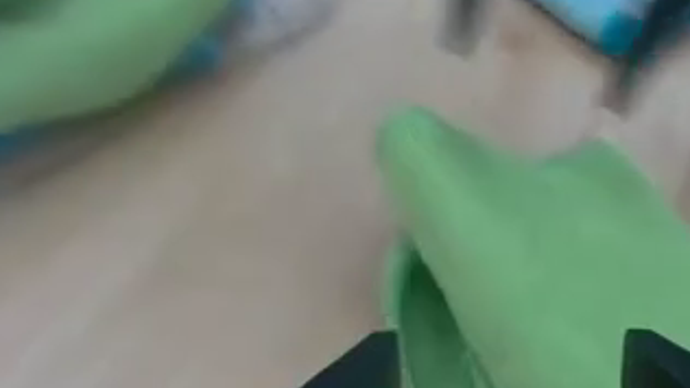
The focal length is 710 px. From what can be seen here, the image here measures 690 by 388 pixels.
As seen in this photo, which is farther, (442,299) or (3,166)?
(3,166)

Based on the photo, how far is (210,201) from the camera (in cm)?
27.1

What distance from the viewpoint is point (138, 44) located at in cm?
28.4

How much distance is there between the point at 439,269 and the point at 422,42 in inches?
6.98

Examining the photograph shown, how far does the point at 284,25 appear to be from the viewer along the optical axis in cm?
36.0

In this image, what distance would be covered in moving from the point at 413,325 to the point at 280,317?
45 mm

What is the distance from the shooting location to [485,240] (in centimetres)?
20.3

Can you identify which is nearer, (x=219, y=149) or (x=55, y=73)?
(x=55, y=73)

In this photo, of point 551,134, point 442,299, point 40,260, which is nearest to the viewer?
point 442,299

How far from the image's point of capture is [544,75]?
33.9 centimetres

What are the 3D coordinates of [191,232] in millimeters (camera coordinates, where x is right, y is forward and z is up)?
(-53, 259, -14)

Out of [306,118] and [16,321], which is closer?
[16,321]

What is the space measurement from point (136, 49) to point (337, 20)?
0.116 m

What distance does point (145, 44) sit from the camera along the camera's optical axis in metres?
0.286

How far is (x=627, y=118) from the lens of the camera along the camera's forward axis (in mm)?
317

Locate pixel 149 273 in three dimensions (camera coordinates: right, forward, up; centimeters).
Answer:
(-6.4, 24.6, -2.7)

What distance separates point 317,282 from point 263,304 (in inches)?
0.78

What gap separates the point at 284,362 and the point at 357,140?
111mm

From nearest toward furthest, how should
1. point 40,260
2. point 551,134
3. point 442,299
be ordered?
point 442,299 → point 40,260 → point 551,134

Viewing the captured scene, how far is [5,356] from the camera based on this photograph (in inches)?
8.74

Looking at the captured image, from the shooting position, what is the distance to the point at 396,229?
26.2cm

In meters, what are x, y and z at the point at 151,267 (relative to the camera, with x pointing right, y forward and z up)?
(-0.064, 0.248, -0.025)

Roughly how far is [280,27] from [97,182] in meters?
0.128
